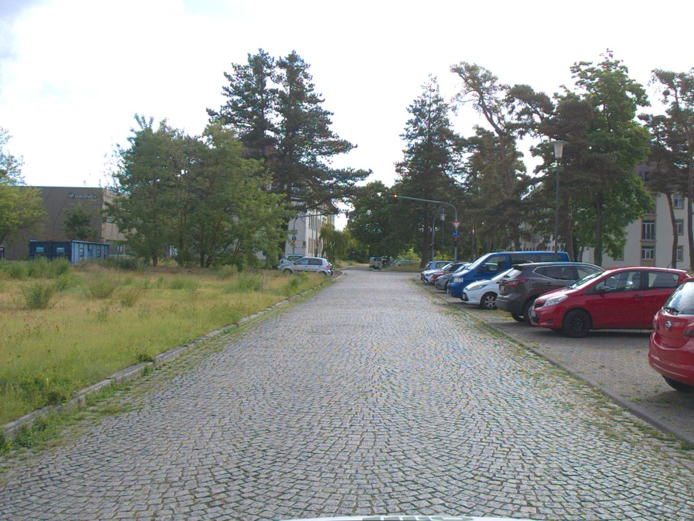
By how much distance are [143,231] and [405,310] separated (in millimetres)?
27854

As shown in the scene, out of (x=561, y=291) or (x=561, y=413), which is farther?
(x=561, y=291)

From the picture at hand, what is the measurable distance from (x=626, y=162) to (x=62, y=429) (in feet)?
196

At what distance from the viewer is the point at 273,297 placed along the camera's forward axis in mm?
25311

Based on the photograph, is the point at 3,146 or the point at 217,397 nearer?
the point at 217,397

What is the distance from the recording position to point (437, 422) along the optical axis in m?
6.66

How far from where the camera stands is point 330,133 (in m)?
70.0

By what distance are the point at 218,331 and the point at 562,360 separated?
702 cm

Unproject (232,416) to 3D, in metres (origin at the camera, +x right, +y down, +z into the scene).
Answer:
(-1.15, 1.50, 7.16)

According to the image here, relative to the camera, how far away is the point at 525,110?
165 ft

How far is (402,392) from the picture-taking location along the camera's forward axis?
26.8 ft

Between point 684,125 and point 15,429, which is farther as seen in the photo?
point 684,125

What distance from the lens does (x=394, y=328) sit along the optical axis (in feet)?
53.4

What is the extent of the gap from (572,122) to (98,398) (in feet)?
150

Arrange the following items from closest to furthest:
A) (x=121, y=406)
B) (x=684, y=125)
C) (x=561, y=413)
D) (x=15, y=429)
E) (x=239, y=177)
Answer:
(x=15, y=429)
(x=561, y=413)
(x=121, y=406)
(x=239, y=177)
(x=684, y=125)

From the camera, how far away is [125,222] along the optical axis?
47.0 m

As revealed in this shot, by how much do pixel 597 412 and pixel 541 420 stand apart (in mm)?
1336

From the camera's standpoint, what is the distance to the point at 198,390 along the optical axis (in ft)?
28.1

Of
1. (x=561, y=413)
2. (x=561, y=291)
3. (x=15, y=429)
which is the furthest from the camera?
(x=561, y=291)

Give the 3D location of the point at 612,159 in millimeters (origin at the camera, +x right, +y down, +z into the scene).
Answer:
(22268, -8027, 57682)

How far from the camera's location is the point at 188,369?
10.4 m

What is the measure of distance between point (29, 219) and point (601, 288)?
73.5 meters

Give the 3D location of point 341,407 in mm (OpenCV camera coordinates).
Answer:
(-55, 1478, 7426)
